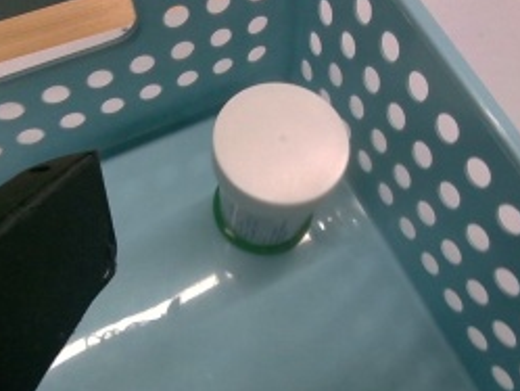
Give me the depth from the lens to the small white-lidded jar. 129 mm or so.
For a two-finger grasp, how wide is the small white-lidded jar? About 38 mm, judging by the image.
